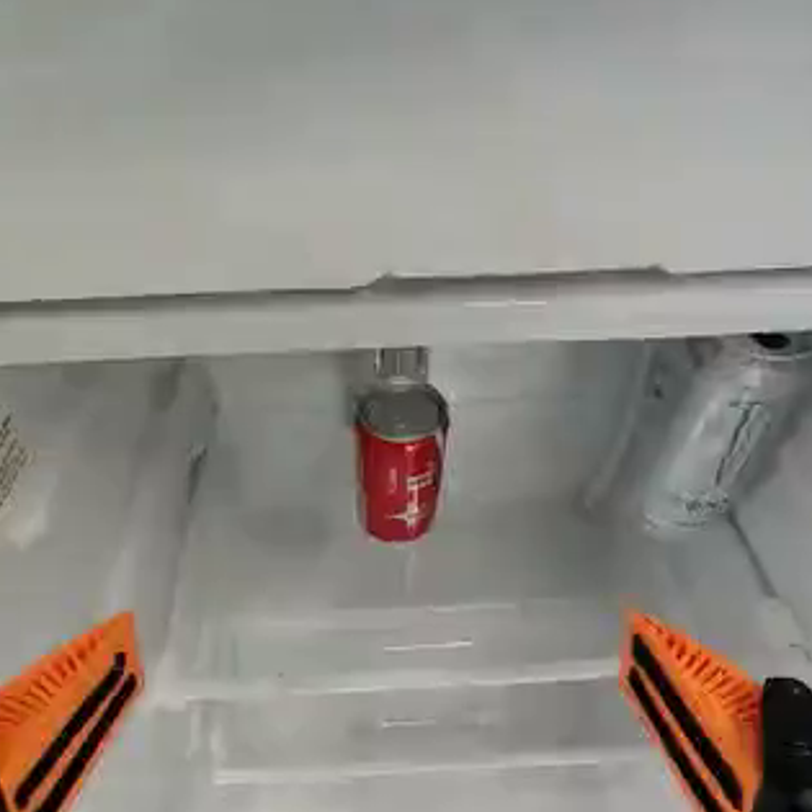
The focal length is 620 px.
1. Exchanging the silver can at (738, 406) with the red can at (398, 418), does the red can at (398, 418) travel toward the image's right or left side?
Right.
2. If the silver can at (738, 406) tows the red can at (398, 418) behind it, which way is the pair heading in the image, right or left?
Right.
